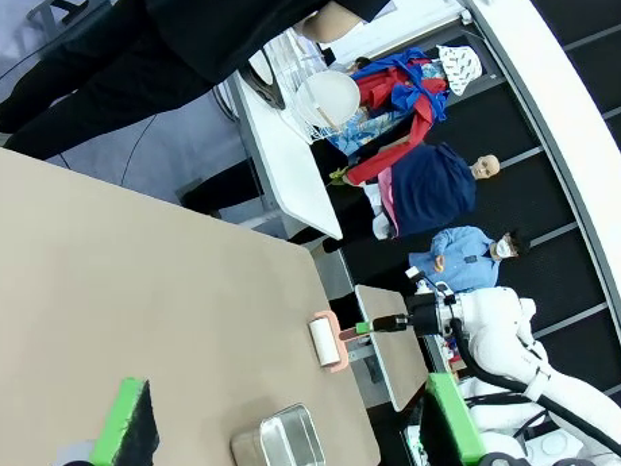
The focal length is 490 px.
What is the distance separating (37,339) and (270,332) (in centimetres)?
51.3

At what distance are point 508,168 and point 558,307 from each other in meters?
0.94

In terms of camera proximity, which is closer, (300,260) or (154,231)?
(154,231)

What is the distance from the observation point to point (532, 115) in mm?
2957

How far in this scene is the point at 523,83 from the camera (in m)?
2.95

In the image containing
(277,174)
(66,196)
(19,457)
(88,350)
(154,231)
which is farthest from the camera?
(277,174)

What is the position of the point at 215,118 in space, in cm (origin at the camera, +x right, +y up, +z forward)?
(-67.3, 82.5, 340.2)

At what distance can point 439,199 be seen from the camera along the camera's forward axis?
2.20 m

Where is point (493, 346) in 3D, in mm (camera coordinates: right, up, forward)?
(343, -208, 855)

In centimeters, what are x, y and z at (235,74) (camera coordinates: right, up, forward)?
(-21.7, 46.8, 138.7)

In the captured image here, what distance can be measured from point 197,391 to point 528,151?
9.582 ft

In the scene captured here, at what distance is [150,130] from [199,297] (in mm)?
2013

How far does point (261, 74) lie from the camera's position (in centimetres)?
149.8

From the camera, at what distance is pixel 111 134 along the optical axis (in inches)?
83.18

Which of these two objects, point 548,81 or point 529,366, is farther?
point 548,81

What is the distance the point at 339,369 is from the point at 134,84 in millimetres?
818

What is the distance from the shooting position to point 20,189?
45.1 centimetres

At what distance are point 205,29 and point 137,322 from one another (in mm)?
740

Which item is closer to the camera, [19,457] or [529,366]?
[19,457]

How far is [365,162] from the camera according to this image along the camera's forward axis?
7.095 feet

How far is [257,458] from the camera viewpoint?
1.896 feet

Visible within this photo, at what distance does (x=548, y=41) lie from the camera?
2911mm

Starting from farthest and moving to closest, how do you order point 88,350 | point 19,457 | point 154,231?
point 154,231 → point 88,350 → point 19,457
